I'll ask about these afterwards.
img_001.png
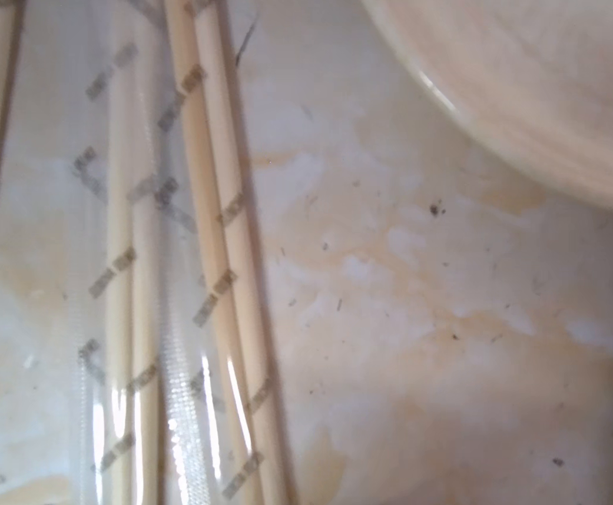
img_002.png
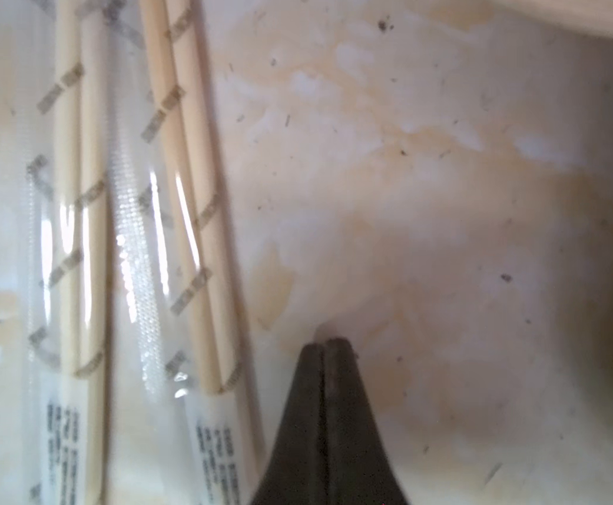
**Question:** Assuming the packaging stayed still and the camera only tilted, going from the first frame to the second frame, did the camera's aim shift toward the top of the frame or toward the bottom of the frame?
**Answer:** Toward the bottom of the frame.

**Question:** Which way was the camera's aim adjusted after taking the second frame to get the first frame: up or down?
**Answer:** Up.

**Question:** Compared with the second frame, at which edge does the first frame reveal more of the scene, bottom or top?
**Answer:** Top.

